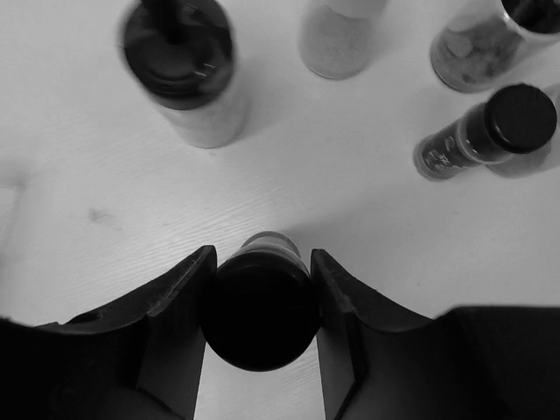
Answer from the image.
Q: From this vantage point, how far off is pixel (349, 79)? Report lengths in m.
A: Around 0.291 meters.
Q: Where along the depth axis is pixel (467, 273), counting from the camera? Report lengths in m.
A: I'd say 0.283 meters.
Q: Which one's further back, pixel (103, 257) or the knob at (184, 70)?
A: It would be pixel (103, 257).
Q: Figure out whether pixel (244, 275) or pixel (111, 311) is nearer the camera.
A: The closer one is pixel (111, 311).
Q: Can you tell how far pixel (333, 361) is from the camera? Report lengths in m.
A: About 0.088 meters from the camera.
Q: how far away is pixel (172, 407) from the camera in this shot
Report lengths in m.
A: I'd say 0.089 meters.
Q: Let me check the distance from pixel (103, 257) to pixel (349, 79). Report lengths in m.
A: Somewhere around 0.255 meters.
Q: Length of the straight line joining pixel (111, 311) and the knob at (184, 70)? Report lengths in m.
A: Close to 0.140 meters.
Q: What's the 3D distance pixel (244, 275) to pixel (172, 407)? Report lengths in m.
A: 0.041 meters or so.
